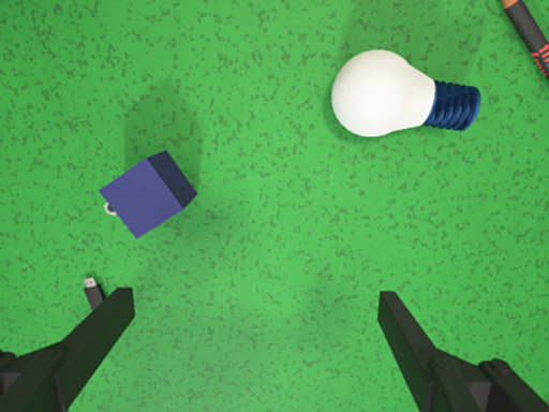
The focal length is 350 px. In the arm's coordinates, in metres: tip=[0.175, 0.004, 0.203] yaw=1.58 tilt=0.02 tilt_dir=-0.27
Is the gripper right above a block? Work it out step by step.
Block: pixel (149, 193)
Where the gripper would land: (267, 218)
Error right in the image: about -0.068 m
Error up in the image: about 0.027 m
Image right, in the arm's axes = (cos(yaw), sin(yaw)) = (cos(1.58), sin(1.58)) = (-0.009, 1.000)
Image up, in the arm's axes = (-sin(yaw), cos(yaw)) = (-1.000, -0.009)
Move = error right * image right + error up * image up = -0.068 * (-0.009, 1.000) + 0.027 * (-1.000, -0.009) = (-0.026, -0.068) m
New position = tip + move = (0.175, 0.004) + (-0.026, -0.068) = (0.149, -0.064) m
Length of the move = sqrt((-0.026)^2 + (-0.068)^2) = 0.073 m
Lined up (within 0.02 m)? 0.073 >= 0.02, so no
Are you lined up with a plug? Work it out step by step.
Plug: pixel (93, 292)
Where the gripper would land: (267, 218)
Error right in the image: about -0.130 m
Error up in the image: about -0.058 m
Image right, in the arm's axes = (cos(yaw), sin(yaw)) = (cos(1.58), sin(1.58)) = (-0.009, 1.000)
Image up, in the arm's axes = (-sin(yaw), cos(yaw)) = (-1.000, -0.009)
Move = error right * image right + error up * image up = -0.130 * (-0.009, 1.000) + (-0.058) * (-1.000, -0.009) = (0.059, -0.129) m
New position = tip + move = (0.175, 0.004) + (0.059, -0.129) = (0.234, -0.125) m
Length of the move = sqrt(0.059^2 + (-0.129)^2) = 0.142 m
Lined up (within 0.02 m)? 0.142 >= 0.02, so no
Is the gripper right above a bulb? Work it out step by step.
Bulb: pixel (398, 97)
Where the gripper would land: (267, 218)
Error right in the image: about 0.069 m
Error up in the image: about 0.081 m
Image right, in the arm's axes = (cos(yaw), sin(yaw)) = (cos(1.58), sin(1.58)) = (-0.009, 1.000)
Image up, in the arm's axes = (-sin(yaw), cos(yaw)) = (-1.000, -0.009)
Move = error right * image right + error up * image up = 0.069 * (-0.009, 1.000) + 0.081 * (-1.000, -0.009) = (-0.082, 0.068) m
New position = tip + move = (0.175, 0.004) + (-0.082, 0.068) = (0.093, 0.072) m
Length of the move = sqrt((-0.082)^2 + 0.068^2) = 0.107 m
Lined up (within 0.02 m)? 0.107 >= 0.02, so no
